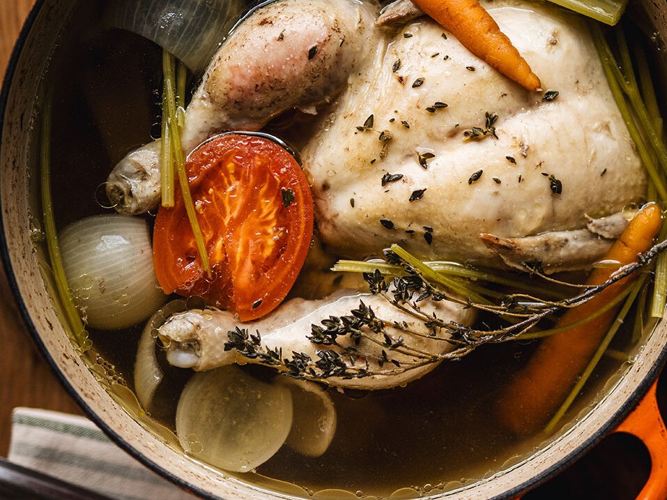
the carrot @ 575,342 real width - 1.8 centimeters
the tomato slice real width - 5.7 centimeters
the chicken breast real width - 11.3 centimeters
